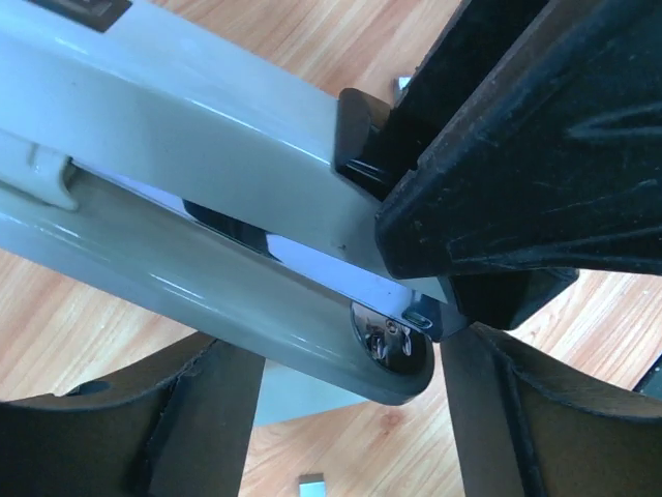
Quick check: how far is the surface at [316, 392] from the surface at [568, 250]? 16.6 centimetres
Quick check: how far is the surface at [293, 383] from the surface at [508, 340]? 13.2 centimetres
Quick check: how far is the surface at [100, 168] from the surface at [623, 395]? 9.6 centimetres
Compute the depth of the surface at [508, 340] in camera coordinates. 10.3 centimetres
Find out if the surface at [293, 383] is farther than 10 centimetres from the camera yes
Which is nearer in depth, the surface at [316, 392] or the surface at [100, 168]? the surface at [100, 168]
